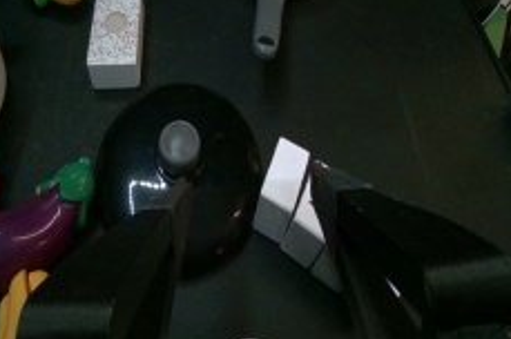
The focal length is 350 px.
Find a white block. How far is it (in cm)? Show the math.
Position in the image: (117, 32)
Edge pixels: (91, 35), (142, 38)
Span in pixels = √((142 - 91)² + (38 - 35)²) = 51 px
Actual span ≈ 3.9 cm
Distance from the camera = focal length × actual span / span in pixels = 350 × 3.9 / 51 = 26.8 cm
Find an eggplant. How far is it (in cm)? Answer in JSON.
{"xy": [34, 235], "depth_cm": 18.3}
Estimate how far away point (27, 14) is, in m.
0.30
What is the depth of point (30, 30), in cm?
29.1
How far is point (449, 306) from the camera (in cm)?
7.1
